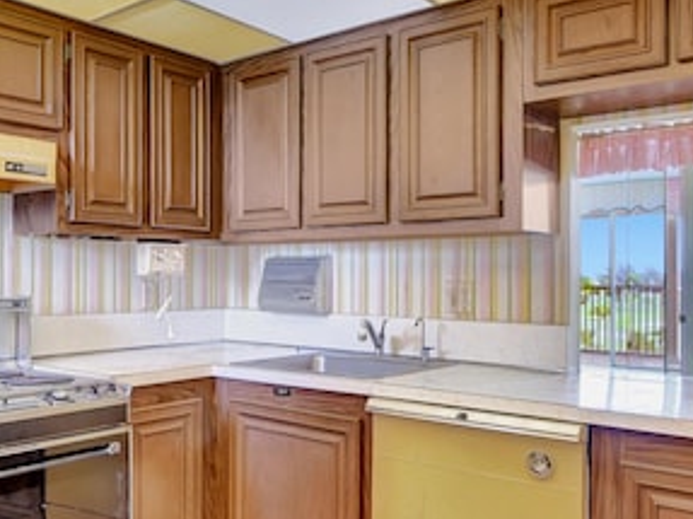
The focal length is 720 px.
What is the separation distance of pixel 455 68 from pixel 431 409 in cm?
119

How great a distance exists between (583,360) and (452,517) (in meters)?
0.88

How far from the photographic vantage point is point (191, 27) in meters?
2.79

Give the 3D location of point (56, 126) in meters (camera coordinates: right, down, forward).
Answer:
(-1.07, -0.49, 2.65)

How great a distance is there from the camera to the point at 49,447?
212cm

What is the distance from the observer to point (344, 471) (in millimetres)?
2370

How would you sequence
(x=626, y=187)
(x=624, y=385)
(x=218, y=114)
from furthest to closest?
1. (x=218, y=114)
2. (x=626, y=187)
3. (x=624, y=385)

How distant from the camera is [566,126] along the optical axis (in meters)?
2.62

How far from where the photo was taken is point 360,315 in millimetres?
3162

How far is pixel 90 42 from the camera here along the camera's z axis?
2.77 metres

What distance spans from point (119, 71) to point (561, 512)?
2.28 meters

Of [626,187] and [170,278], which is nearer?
[626,187]

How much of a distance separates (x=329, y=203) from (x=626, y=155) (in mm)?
1122

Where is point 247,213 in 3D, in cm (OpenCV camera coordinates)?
(-44, -20, 319)

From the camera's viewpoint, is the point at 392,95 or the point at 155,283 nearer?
the point at 392,95

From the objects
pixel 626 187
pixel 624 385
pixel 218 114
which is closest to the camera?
pixel 624 385

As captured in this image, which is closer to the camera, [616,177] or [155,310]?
[616,177]

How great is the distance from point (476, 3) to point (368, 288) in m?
1.26

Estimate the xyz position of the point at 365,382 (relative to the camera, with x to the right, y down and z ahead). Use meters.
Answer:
(0.06, 0.40, 2.31)

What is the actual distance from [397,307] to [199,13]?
1403mm

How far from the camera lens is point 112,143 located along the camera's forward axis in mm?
2836

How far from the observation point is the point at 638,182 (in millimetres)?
2697

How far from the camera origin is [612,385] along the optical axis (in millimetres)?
2270
